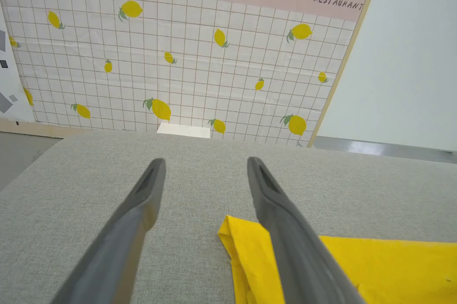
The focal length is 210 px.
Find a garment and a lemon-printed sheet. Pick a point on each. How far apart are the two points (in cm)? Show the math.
Garment: pixel (413, 276), depth ≈ 19.7 cm
Lemon-printed sheet: pixel (221, 66), depth ≈ 80.7 cm
Offset across the image ≈ 46.2 cm
Depth offset = 80.7 - 19.7 = 61.0 cm
Straight-line distance = √(offset across the image² + depth offset²) = √(46.2² + 61.0²) = 76.5 cm
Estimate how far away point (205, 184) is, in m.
0.297
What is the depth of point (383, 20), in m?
0.834
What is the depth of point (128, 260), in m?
0.065
